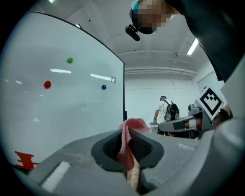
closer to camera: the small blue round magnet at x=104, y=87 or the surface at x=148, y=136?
The surface at x=148, y=136.
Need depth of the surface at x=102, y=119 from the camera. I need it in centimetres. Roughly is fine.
Approx. 35 cm.
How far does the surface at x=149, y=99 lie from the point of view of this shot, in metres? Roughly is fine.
Approx. 2.19 m.
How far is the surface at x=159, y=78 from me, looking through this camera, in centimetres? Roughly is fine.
Approx. 227 cm.
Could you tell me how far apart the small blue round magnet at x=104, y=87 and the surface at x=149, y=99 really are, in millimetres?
Approx. 2151 mm.
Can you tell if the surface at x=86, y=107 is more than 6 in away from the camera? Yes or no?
Yes.
